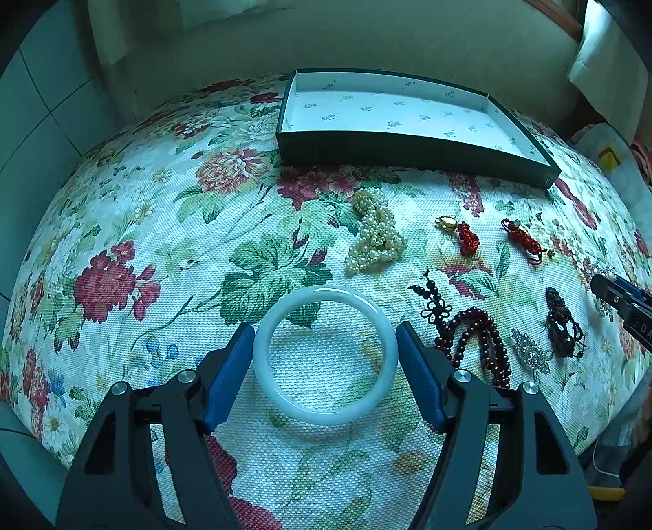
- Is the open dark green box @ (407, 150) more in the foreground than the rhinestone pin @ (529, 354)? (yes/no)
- no
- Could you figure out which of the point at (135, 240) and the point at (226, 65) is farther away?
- the point at (226, 65)
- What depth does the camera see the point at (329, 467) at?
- about 0.098m
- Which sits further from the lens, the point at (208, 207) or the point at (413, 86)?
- the point at (413, 86)
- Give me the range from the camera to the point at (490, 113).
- about 0.300m
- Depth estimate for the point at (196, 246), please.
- about 0.167m
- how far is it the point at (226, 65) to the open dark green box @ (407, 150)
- about 0.491m
